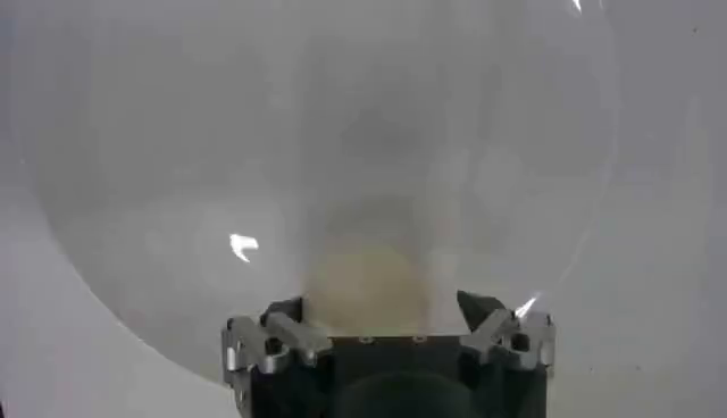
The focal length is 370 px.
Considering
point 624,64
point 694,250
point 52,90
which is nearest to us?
point 52,90

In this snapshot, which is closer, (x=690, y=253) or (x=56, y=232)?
(x=56, y=232)

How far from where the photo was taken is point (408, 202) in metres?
0.22

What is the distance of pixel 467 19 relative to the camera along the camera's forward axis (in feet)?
0.66

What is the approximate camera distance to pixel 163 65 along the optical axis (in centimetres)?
18.4

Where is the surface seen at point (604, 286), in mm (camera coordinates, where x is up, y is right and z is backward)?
(-51, 168, -258)

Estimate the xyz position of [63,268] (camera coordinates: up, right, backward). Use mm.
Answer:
(-30, -167, -201)

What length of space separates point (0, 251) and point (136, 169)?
0.09 metres

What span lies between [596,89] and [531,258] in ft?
0.36

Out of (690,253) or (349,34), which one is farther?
(690,253)

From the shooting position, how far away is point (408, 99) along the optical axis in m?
0.21

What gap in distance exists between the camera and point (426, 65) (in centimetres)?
20.4

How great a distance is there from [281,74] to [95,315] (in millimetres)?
171

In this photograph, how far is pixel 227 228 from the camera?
0.683ft

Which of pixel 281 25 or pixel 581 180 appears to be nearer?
pixel 281 25

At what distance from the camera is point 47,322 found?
20.6cm

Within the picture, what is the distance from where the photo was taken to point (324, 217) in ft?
0.71

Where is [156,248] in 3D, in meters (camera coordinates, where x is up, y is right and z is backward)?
(-0.019, -0.115, -0.202)

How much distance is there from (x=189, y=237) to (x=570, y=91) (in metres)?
0.23

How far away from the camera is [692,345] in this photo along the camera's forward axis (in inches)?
11.11

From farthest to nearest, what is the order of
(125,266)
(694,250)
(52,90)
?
(694,250) > (125,266) > (52,90)

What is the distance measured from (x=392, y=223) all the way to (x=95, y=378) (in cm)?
19.8
